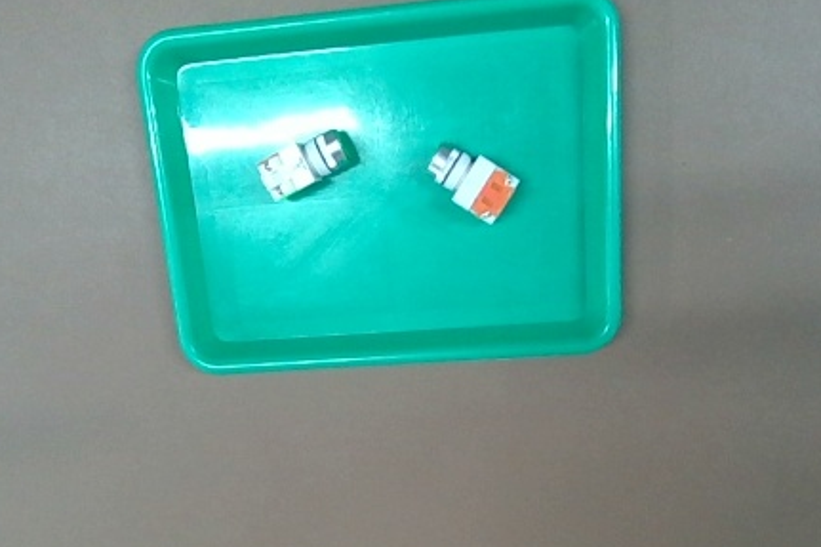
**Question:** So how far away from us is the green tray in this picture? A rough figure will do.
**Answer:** 572 mm.

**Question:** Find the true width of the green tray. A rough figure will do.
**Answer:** 334 mm.

